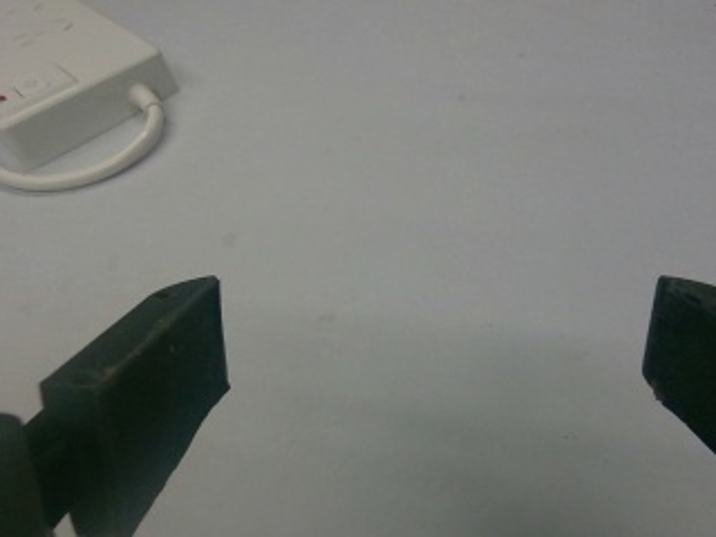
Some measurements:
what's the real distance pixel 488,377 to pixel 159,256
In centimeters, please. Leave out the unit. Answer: 13.8
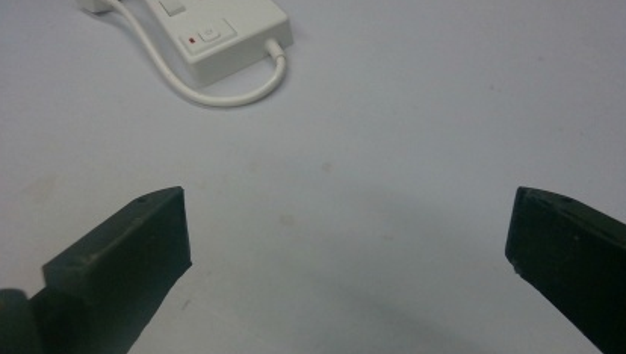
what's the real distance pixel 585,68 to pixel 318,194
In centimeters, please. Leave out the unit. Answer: 22.2
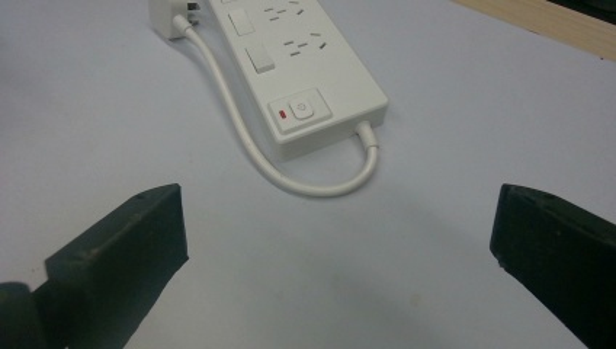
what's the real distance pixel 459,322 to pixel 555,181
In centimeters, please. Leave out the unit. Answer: 12.5
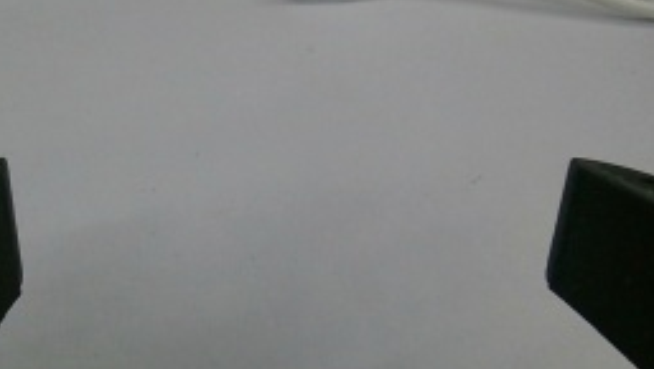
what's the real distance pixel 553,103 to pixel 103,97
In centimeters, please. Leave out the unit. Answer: 17.5
